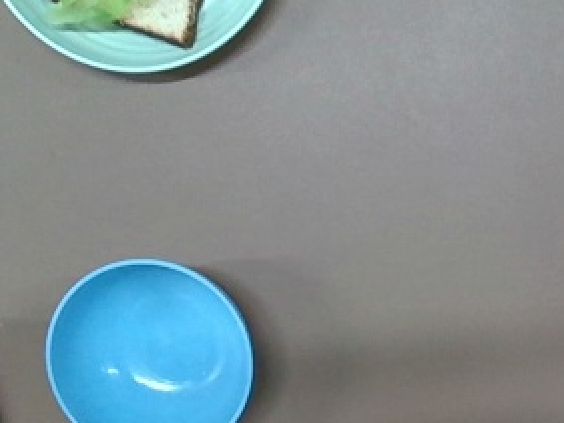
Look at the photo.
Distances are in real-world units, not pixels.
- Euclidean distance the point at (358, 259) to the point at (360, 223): 1.0 in
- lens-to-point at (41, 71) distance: 22.1 in
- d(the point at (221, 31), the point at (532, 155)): 8.5 in
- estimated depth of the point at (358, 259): 21.0 in
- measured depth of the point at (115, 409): 21.5 in
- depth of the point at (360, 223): 20.9 in
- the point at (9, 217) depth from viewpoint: 22.7 in
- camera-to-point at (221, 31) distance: 20.3 in
